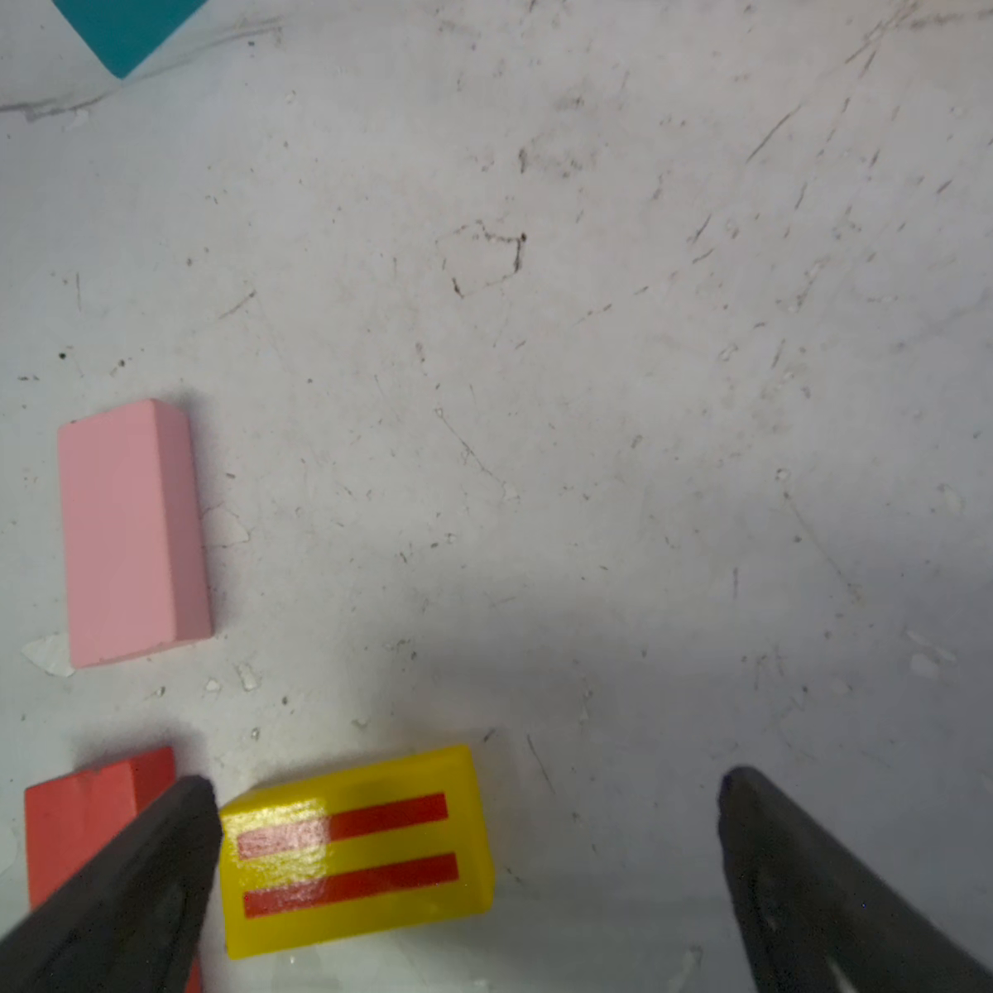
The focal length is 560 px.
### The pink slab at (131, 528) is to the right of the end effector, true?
no

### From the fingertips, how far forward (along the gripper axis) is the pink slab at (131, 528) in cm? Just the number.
5.9

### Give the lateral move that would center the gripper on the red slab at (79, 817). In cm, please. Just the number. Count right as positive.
-8.6

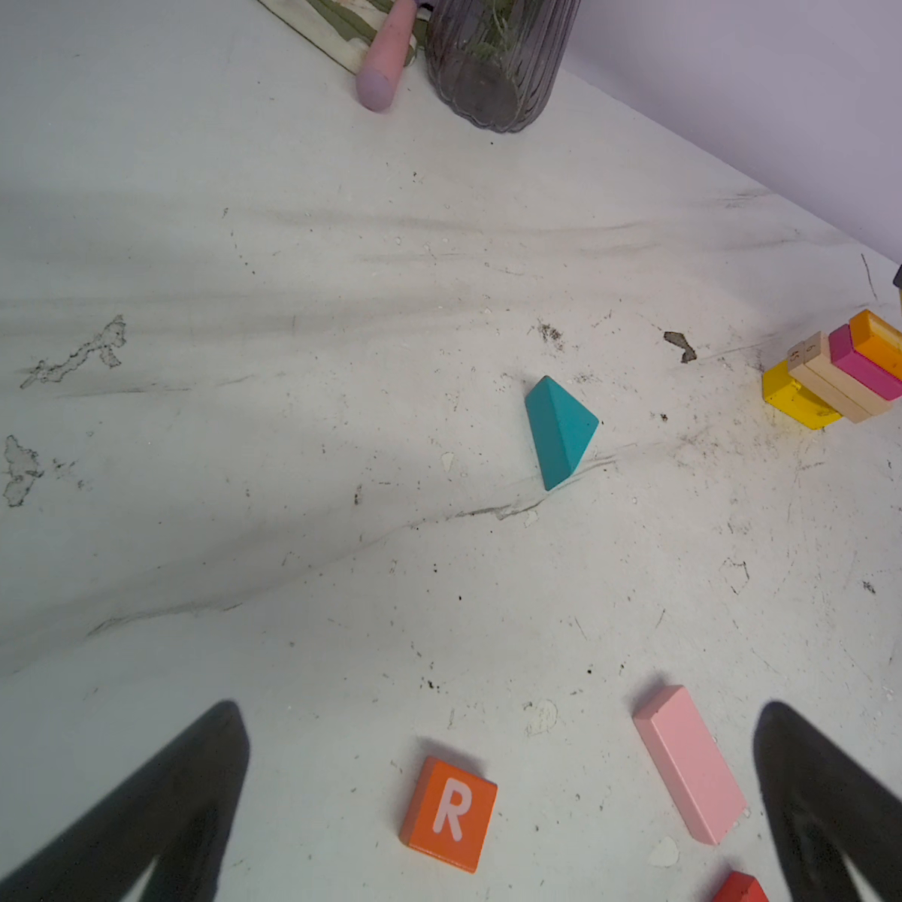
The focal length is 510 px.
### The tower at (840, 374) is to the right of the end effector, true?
yes

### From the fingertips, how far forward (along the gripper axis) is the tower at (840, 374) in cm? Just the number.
29.5

